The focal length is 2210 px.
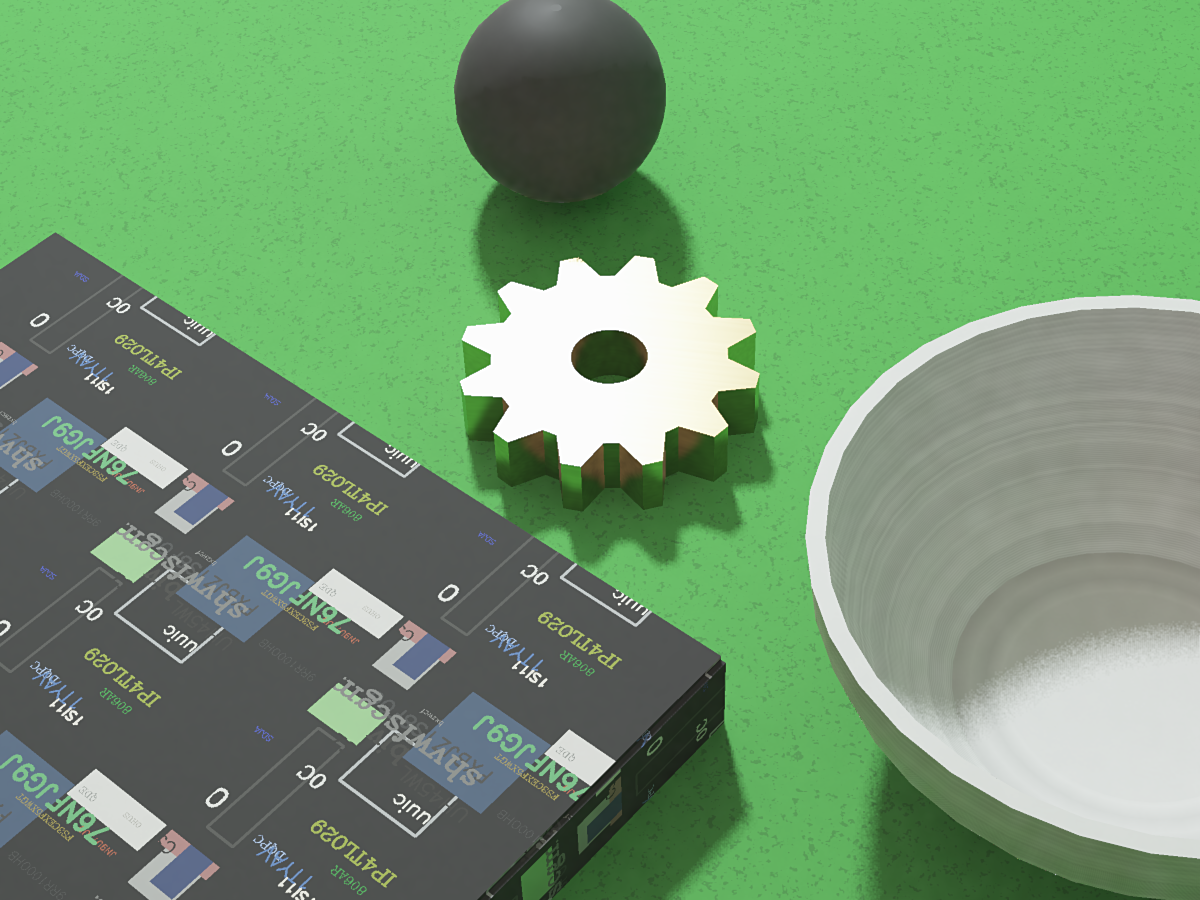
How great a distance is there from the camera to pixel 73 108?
0.482 metres

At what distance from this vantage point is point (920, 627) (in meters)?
0.367

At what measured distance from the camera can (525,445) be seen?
397mm

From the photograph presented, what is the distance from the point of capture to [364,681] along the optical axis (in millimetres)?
352

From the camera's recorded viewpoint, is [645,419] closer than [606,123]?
Yes

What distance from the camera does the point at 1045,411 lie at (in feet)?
1.251

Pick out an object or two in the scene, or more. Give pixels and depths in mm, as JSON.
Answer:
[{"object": "gear", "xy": [618, 422], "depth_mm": 397}]

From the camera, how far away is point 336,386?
42.2cm

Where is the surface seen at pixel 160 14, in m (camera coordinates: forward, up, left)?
(0.505, 0.099, 0.100)

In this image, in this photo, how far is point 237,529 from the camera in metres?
0.375

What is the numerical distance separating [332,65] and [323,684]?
7.30 inches

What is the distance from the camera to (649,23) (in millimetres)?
498

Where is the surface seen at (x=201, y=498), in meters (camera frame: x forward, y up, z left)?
(0.380, -0.008, 0.068)

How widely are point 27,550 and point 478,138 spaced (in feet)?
0.408

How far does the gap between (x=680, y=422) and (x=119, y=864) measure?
0.419 feet

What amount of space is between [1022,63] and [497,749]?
0.727ft

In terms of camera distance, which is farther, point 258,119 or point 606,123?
point 258,119

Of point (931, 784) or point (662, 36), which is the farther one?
point (662, 36)
